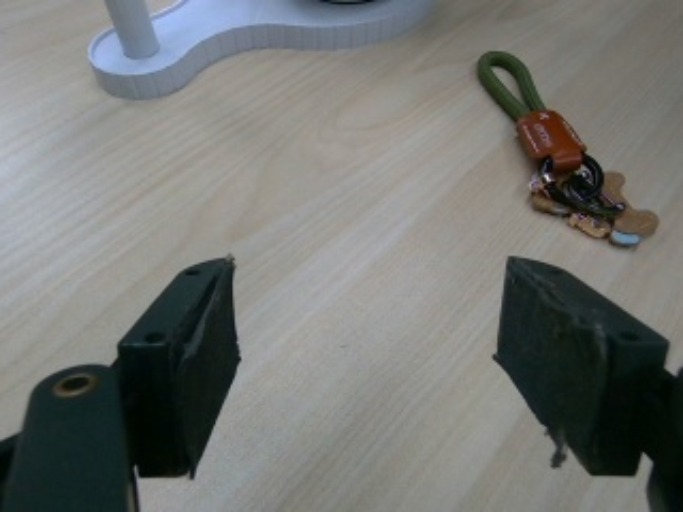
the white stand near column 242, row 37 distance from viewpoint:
27.7 cm
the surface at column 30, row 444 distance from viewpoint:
5.5 cm
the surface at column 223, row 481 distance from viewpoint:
14.8 cm
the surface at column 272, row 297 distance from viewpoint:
18.6 cm
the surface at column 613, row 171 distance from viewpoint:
23.6 cm
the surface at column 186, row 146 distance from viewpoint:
23.3 cm
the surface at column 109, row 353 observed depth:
17.0 cm
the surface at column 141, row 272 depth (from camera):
19.1 cm
